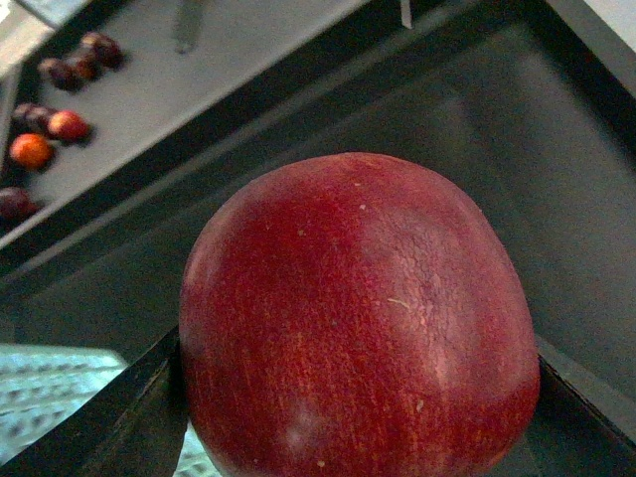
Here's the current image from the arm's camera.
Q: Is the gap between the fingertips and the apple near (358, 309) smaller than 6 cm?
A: Yep
